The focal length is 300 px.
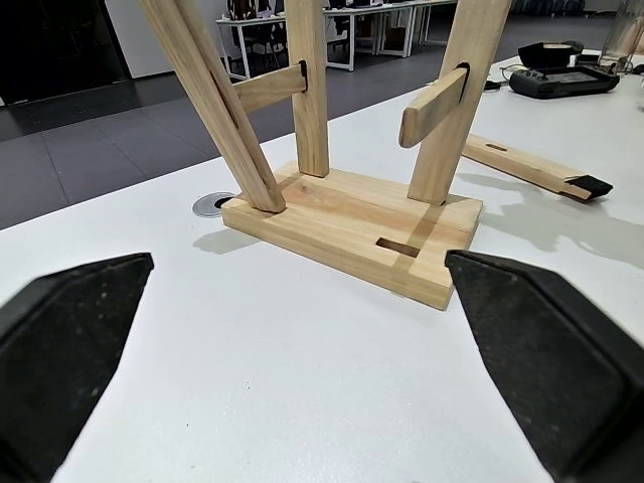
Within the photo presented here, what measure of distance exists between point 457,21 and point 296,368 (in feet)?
0.891

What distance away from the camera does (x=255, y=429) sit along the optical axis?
0.180 metres

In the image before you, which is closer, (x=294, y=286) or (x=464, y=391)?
(x=464, y=391)

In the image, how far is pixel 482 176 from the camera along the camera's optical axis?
0.399 m

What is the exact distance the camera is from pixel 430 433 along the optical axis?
0.569 feet

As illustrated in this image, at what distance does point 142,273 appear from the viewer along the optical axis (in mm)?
93

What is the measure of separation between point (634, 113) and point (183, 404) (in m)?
0.826

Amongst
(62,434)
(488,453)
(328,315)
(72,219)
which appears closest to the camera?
(62,434)

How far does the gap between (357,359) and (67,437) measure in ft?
0.559

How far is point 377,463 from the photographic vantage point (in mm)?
163

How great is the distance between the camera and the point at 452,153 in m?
0.270

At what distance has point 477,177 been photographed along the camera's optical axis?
1.304 ft

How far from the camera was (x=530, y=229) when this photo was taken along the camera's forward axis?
31.2 cm

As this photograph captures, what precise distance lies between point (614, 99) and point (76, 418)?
917mm

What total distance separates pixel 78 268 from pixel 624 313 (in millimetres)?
326

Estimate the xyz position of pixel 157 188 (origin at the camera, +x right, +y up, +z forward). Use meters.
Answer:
(-0.216, 0.087, 0.409)

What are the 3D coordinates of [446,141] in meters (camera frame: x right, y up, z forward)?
(0.111, 0.098, 0.266)

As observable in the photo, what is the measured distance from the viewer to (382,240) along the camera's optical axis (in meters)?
0.265

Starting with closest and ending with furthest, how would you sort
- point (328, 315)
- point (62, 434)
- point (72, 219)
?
point (62, 434), point (328, 315), point (72, 219)

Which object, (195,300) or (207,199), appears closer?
(195,300)

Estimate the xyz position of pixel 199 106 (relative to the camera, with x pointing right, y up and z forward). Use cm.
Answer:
(-9.2, 11.4, 23.5)

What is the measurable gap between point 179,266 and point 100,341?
9.32 inches

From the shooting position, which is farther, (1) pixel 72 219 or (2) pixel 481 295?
(1) pixel 72 219
